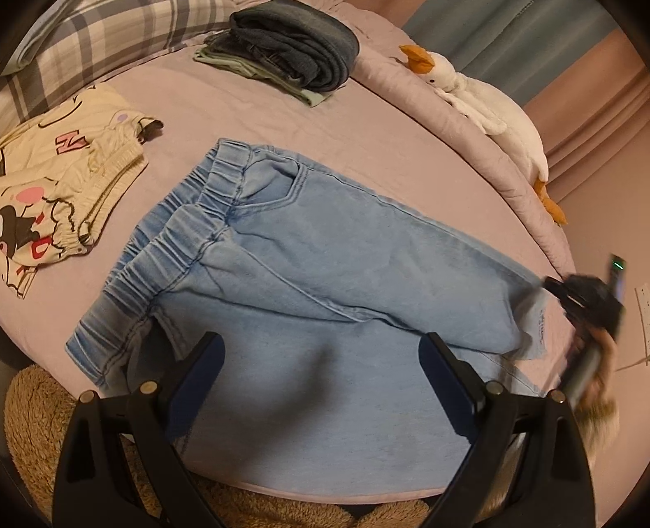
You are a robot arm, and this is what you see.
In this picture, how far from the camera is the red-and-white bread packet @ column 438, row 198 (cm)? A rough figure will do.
I'd need a view that shows the red-and-white bread packet, and this one doesn't.

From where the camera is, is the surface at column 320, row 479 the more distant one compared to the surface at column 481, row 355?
no

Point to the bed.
column 386, row 133

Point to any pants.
column 307, row 293

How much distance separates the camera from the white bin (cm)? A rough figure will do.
I can't find the white bin in this picture.

